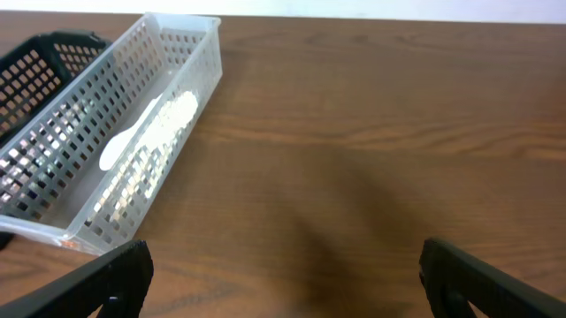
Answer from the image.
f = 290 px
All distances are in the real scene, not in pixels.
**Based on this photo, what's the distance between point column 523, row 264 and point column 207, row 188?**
I get 33 centimeters.

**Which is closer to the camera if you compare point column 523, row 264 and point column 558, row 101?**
It looks like point column 523, row 264 is nearer.

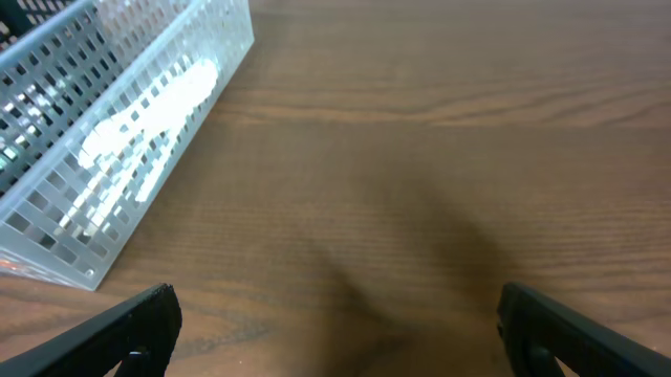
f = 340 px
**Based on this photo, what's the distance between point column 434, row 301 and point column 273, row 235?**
I get 12 centimeters.

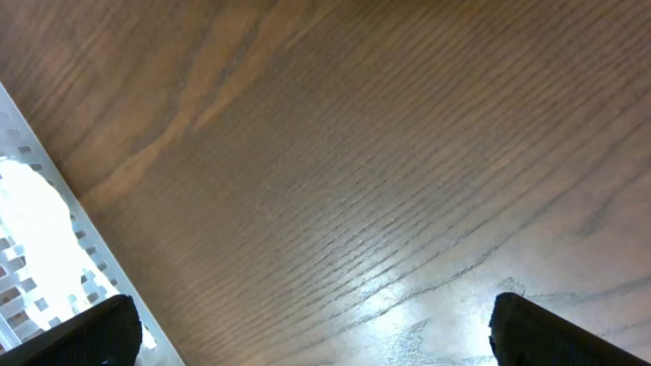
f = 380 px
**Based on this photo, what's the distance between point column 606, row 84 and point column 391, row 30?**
I get 11 centimeters.

